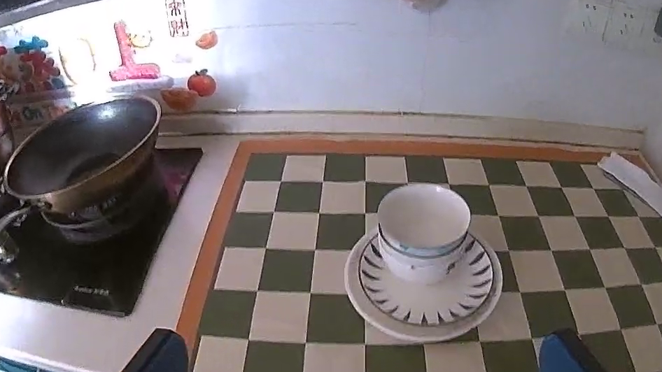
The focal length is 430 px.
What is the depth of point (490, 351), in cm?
51.8
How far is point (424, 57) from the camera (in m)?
0.777
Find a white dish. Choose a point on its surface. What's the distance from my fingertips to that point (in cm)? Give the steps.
Where the fingertips would meet: pixel (361, 315), depth ~ 13.1 cm
White dish: pixel (437, 303), depth ~ 54.0 cm
Ahead = object depth - fingertip depth = 54.0 - 13.1 = 40.9 cm
Right of the fingertips ~ 9.8 cm
Down from the fingertips ~ 9.5 cm
Straight-line distance = sqrt(ahead**2 + right**2 + down**2) = sqrt(40.9**2 + 9.8**2 + 9.5**2) = 43.1 cm
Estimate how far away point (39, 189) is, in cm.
59.2
